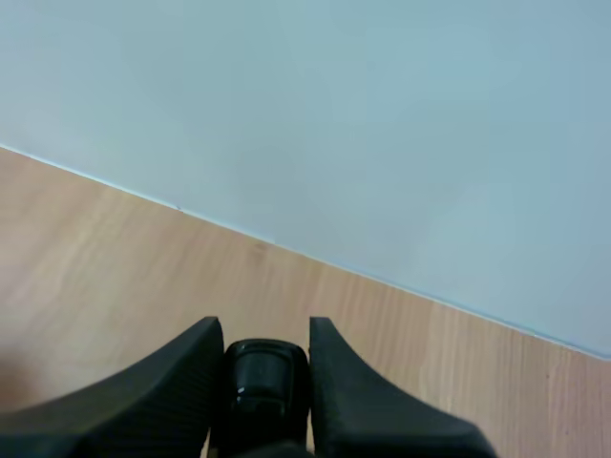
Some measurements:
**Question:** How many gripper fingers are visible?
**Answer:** Two

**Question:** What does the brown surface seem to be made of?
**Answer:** Light brown wood

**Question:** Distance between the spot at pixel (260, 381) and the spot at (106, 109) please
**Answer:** 18.6 centimetres

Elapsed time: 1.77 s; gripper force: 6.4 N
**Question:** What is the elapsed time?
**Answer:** 1.77 s

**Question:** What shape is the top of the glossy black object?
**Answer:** It is rounded, like a dome.

